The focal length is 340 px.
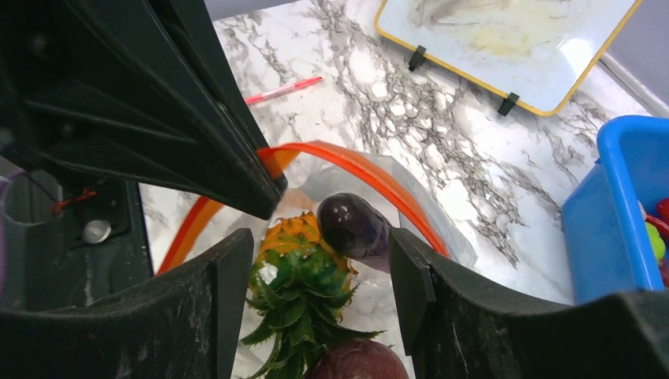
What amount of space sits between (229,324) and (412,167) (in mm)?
365

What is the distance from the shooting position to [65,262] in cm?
37.4

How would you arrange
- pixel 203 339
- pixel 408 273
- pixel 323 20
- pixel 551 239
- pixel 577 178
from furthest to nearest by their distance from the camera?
1. pixel 323 20
2. pixel 577 178
3. pixel 551 239
4. pixel 408 273
5. pixel 203 339

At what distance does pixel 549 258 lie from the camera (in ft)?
1.274

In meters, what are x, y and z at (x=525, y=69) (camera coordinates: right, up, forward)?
(0.253, 0.163, 0.454)

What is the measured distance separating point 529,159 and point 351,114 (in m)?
0.248

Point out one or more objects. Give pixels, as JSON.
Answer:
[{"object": "orange toy pineapple", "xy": [296, 234]}, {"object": "dark red-brown round fruit", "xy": [359, 362]}]

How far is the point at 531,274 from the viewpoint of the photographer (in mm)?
380

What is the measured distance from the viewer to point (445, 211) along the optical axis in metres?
0.415

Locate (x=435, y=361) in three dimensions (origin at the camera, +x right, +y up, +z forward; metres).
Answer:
(0.025, -0.043, 0.085)

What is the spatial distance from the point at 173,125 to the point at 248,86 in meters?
0.427

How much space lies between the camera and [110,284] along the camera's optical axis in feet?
1.196

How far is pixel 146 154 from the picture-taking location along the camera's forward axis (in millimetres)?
120

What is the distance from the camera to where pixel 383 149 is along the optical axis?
456 millimetres

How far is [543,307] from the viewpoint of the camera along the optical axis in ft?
0.198

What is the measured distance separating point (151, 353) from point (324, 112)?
0.444m

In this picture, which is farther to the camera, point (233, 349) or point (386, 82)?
point (386, 82)

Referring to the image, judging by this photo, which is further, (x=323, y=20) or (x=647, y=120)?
(x=323, y=20)
